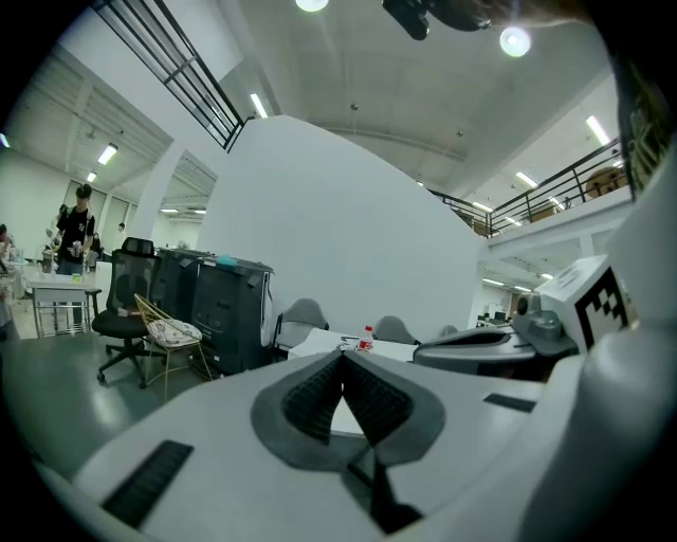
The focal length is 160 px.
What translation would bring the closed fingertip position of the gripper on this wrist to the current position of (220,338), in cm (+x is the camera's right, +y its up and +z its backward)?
(-94.0, -47.8, -92.9)

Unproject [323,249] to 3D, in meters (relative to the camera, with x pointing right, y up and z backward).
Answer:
(-0.180, 0.253, -1.827)

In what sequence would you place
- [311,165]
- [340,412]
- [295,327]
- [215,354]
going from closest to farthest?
1. [340,412]
2. [215,354]
3. [295,327]
4. [311,165]

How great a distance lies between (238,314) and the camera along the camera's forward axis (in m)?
1.104

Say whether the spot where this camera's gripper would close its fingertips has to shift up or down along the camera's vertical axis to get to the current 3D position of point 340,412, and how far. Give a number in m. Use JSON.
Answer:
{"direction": "down", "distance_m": 0.302}

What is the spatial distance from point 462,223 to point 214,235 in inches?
135.56

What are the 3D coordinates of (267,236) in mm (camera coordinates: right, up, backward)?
(-901, 436, -1890)

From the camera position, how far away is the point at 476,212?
3.268 m

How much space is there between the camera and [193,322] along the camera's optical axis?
1.076m

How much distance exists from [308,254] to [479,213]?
4.500 meters

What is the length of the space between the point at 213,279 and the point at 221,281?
8.9 centimetres

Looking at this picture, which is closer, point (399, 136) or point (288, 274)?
point (288, 274)

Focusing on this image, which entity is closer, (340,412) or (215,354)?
(340,412)

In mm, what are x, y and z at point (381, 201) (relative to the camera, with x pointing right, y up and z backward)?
(519, 847, -1820)

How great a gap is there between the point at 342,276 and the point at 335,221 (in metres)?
0.656

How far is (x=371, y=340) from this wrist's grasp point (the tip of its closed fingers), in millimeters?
602

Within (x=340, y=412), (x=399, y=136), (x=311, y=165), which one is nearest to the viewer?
(x=340, y=412)

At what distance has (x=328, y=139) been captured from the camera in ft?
6.397

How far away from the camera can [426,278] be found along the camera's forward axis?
1720mm

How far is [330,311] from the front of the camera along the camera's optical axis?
1.768m

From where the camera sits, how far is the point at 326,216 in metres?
1.854

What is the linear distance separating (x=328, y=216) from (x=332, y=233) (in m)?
0.222

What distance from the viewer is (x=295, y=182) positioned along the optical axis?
1.922 metres

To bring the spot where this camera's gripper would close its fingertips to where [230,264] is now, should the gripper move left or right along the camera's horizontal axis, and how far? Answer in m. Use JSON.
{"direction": "left", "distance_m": 0.818}

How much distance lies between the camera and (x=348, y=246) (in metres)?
1.809

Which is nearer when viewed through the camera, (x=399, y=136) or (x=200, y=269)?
(x=200, y=269)

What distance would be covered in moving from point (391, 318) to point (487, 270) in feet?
17.046
